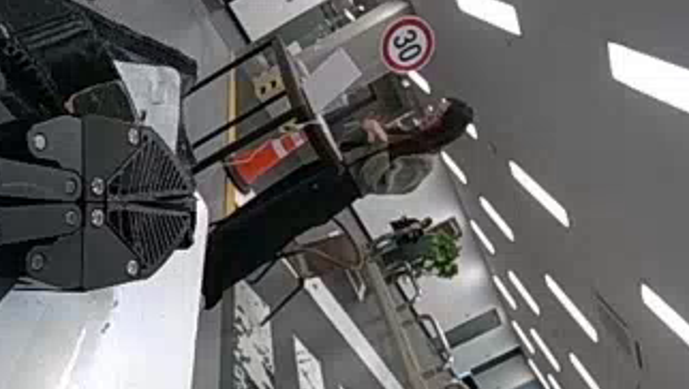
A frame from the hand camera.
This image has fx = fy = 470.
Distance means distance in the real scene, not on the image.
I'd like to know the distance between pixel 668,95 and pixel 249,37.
My estimate is 18.8 feet.
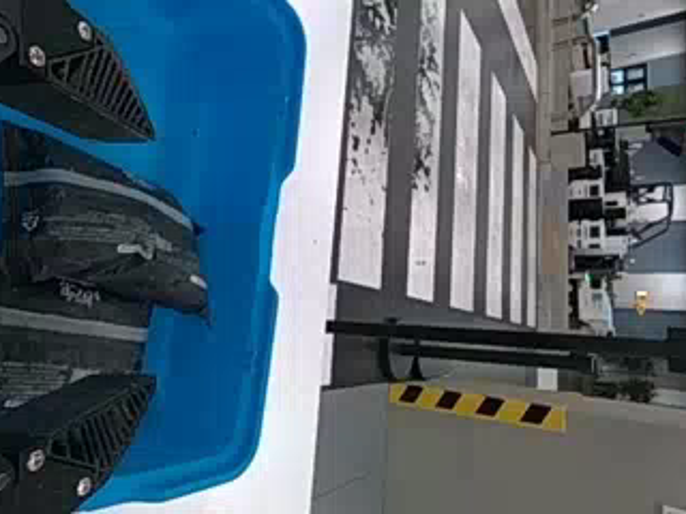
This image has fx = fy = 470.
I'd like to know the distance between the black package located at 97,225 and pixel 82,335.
My estimate is 0.2 feet.
